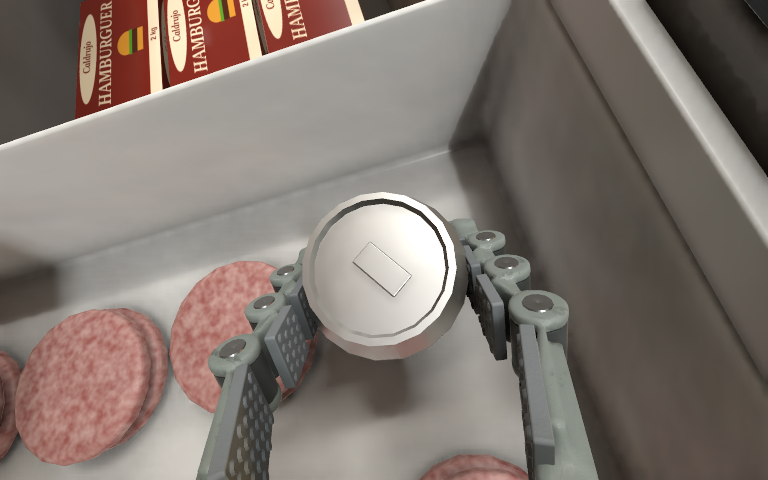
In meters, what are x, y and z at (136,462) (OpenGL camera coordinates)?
(-0.180, -0.162, -0.231)

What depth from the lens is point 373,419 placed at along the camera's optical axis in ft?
0.708

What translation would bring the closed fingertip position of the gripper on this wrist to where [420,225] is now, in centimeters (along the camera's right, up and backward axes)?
(1.1, 1.8, 3.3)

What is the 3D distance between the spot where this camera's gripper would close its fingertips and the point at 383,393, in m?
0.116

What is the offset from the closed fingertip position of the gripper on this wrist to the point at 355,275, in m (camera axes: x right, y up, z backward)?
(-0.012, 0.000, 0.034)

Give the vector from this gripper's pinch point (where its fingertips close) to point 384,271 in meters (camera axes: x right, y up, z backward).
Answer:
(-0.002, 0.002, 0.037)

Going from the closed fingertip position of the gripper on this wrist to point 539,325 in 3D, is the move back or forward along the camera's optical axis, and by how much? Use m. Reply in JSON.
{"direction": "back", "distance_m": 0.068}

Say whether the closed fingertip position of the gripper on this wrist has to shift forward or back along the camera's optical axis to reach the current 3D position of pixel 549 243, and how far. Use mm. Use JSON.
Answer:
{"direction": "forward", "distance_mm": 46}

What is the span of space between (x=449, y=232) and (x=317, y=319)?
0.059 metres

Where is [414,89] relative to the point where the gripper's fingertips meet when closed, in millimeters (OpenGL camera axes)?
(16, 103, -41)

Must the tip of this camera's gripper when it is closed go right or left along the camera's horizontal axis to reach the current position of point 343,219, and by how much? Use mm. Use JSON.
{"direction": "left", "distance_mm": 17}

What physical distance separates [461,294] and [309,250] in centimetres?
5.8

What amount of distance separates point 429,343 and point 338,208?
6.0cm

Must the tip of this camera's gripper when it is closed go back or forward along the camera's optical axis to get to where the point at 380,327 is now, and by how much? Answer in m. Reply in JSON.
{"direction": "back", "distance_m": 0.040}

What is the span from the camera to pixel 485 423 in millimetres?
205

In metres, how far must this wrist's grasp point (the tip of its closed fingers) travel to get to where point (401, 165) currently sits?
0.136

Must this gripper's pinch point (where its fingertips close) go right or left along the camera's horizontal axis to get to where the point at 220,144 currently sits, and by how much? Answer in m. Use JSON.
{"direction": "left", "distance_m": 0.101}

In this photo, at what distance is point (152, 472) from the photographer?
22.8cm

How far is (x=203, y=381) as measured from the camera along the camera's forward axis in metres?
0.212

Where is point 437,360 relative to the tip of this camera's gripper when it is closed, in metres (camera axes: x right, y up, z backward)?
(0.035, -0.070, -0.071)
